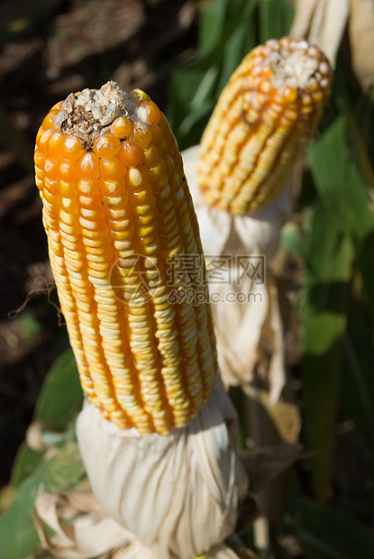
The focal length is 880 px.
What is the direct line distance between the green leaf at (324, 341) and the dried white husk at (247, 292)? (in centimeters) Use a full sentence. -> The distance separating the green leaf at (324, 341) and the dried white husk at (247, 292) is roughly 15.1 centimeters.
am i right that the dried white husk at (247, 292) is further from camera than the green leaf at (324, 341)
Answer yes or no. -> no
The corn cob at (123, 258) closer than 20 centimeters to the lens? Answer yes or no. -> no
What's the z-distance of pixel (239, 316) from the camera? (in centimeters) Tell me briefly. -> The range from the camera to pixel (239, 316) is 51.5 centimeters.
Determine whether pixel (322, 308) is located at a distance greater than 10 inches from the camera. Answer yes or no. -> yes
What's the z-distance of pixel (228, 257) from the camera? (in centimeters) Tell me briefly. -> Pixel (228, 257) has a depth from the camera of 49.4 centimeters.
